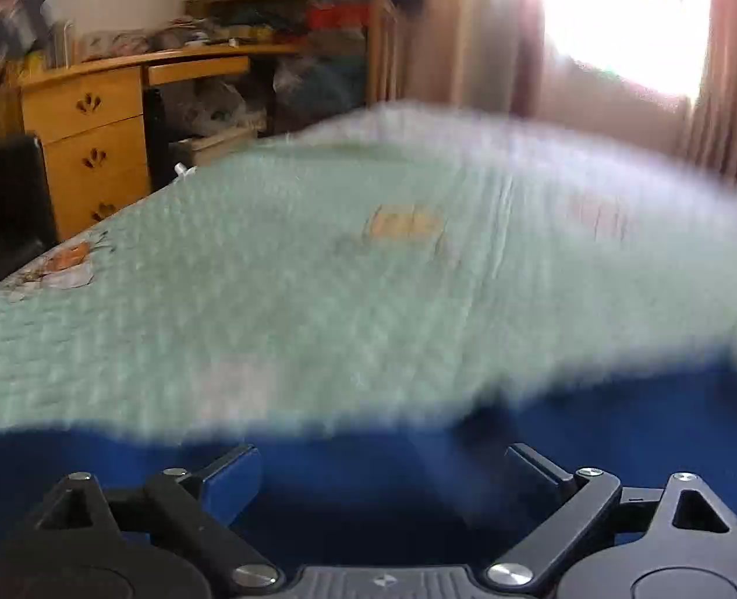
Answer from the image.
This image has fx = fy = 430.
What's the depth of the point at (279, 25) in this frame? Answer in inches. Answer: Approx. 70.5 inches.
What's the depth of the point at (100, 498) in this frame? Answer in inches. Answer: Approx. 3.0 inches.
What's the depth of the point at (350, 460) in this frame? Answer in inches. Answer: Approx. 7.4 inches.
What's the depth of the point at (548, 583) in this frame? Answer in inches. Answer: Approx. 2.2 inches.
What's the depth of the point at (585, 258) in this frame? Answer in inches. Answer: Approx. 16.4 inches.
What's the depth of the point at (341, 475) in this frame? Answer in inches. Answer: Approx. 7.1 inches.
